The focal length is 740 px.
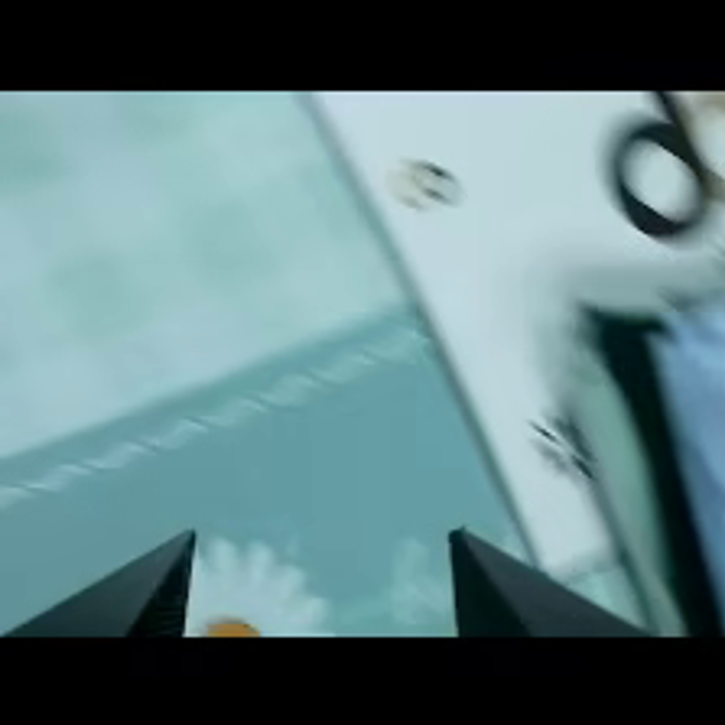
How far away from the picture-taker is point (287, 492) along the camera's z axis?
1.416 feet

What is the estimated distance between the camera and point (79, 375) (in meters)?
0.417

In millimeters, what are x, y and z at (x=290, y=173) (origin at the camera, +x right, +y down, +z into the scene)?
(-43, -112, 450)

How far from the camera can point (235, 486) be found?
0.427 m

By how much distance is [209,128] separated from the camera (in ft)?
1.451

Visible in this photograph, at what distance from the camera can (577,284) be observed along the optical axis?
473 mm

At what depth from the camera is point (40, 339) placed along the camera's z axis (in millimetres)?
415

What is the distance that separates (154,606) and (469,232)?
0.355 metres

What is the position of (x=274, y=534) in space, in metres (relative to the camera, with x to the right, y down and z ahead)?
(-0.051, 0.101, 0.428)

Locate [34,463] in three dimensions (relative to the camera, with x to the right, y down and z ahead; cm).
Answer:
(-18.6, 5.7, 40.9)

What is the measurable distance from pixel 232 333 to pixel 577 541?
0.243m

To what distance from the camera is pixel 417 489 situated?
1.460 ft

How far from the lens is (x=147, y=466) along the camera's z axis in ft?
1.376

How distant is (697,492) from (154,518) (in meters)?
0.298

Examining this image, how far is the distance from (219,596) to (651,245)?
1.111 feet

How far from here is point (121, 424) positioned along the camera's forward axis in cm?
41.9

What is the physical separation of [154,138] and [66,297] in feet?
0.348

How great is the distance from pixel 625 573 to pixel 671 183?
245mm
